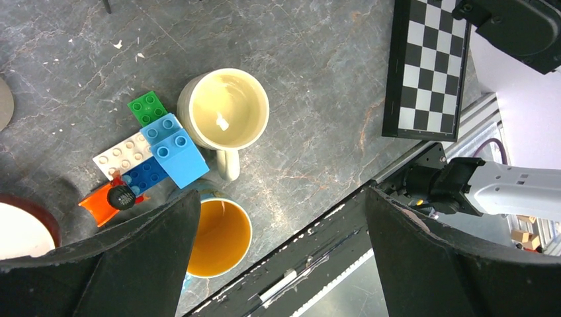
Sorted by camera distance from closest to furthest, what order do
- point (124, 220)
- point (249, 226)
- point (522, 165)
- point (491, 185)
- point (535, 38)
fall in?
point (535, 38), point (249, 226), point (124, 220), point (491, 185), point (522, 165)

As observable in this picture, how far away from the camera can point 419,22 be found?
47.6 centimetres

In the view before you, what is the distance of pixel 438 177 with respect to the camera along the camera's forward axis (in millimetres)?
467

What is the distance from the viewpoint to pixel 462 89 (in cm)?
54.0

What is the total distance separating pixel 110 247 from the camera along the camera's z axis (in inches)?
3.02

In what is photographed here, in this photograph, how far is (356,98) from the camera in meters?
0.485

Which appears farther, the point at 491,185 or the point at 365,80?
the point at 365,80

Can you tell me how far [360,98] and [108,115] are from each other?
0.375m

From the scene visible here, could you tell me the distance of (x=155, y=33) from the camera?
349 millimetres

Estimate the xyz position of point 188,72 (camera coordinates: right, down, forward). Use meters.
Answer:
(-0.126, -0.114, 0.370)

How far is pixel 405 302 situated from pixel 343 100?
16.04 inches

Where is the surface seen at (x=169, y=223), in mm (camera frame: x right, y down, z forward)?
(-44, 25, 109)

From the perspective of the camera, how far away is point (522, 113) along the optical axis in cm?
61.8

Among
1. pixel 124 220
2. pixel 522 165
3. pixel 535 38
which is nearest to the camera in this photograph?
pixel 535 38

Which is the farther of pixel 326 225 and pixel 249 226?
pixel 326 225

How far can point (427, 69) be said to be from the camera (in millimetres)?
495

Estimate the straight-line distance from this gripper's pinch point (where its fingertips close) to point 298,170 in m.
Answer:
0.307

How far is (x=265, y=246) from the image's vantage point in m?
0.447

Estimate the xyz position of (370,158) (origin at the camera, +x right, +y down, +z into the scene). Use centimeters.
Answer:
(15.3, -0.1, 51.4)

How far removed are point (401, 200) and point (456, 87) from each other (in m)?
0.236

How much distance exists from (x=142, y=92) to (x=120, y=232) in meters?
0.309

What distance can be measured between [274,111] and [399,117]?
0.216m

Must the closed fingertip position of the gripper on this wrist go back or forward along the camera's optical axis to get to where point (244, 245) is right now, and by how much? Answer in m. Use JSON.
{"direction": "forward", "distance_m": 0.164}

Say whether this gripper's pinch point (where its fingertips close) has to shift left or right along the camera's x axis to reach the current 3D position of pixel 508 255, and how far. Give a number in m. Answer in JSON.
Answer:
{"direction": "right", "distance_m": 0.053}

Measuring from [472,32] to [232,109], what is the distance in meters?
0.544

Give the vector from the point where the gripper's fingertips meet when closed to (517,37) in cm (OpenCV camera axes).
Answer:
(14.6, -9.5, 2.7)

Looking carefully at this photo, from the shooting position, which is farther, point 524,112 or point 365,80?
point 524,112
